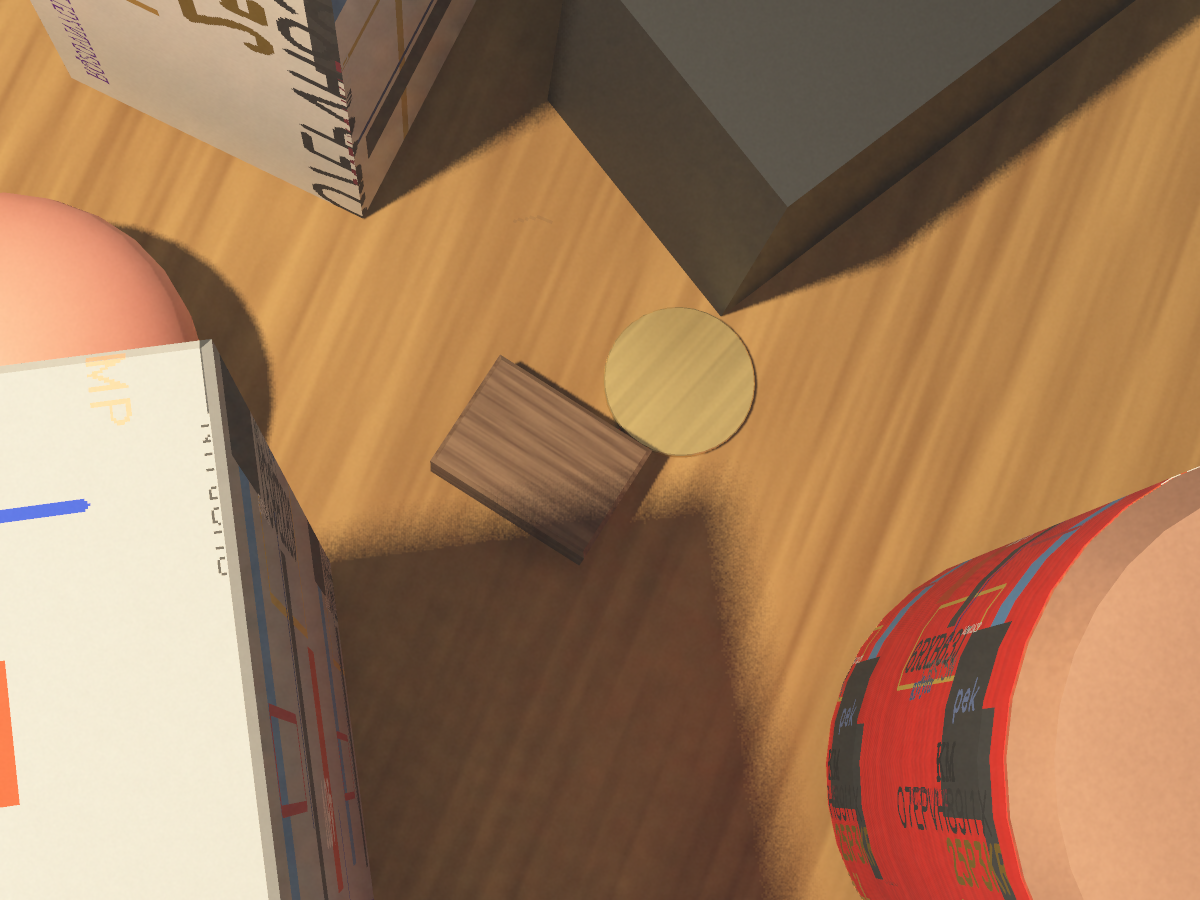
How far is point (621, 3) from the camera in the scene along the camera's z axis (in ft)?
0.877

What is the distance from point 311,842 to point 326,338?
146mm

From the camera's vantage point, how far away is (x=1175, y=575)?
213 mm

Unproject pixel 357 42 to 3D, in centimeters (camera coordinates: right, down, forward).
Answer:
(-3.2, -5.3, 25.7)

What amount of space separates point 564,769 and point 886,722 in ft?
0.204

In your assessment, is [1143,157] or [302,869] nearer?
[302,869]

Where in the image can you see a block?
(539, 459)

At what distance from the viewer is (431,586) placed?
1.038ft

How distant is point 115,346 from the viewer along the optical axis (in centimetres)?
26.9

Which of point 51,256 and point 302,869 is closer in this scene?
point 302,869

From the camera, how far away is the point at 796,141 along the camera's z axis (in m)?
0.266

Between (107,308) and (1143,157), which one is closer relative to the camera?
(107,308)

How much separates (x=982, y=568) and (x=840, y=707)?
0.047 metres

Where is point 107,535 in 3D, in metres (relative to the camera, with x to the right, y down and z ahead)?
(-0.037, 0.007, 0.149)

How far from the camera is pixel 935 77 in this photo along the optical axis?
0.881 ft

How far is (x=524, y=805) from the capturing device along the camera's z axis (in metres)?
0.312

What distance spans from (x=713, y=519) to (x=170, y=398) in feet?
0.586

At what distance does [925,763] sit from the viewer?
0.248 m
